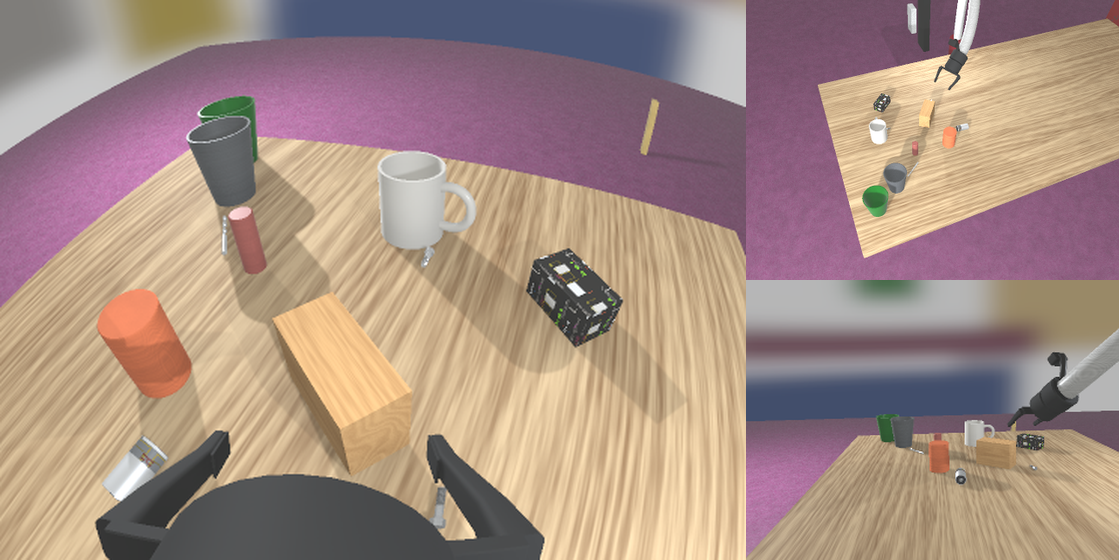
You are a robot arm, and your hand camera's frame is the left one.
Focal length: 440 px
- the block at (345, 382) distance along gripper axis: 0.095m.
- hand move to the mug at (417, 201): Right 0.071m / up 0.119m / forward 0.265m.
- TCP correction for the bolt at (440, 509): Right 0.065m / down 0.087m.
